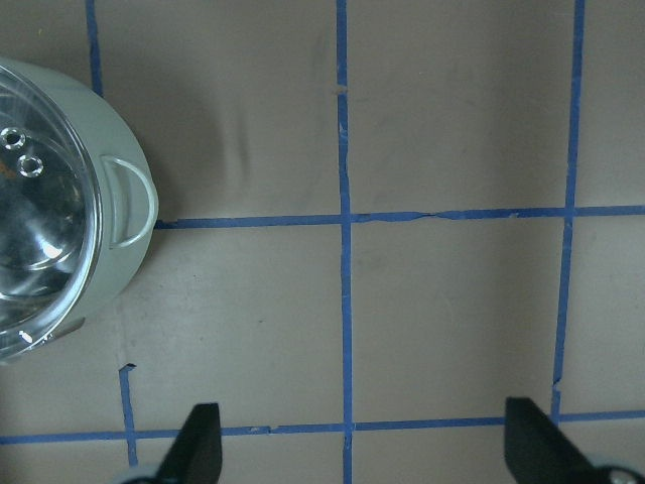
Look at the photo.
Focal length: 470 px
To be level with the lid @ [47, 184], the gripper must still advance 11.2 in.
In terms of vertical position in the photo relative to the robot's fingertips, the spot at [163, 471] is further down.
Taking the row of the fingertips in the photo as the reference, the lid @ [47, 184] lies above it.
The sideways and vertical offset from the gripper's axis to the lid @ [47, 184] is 10.6 in to the left and 3.2 in up.
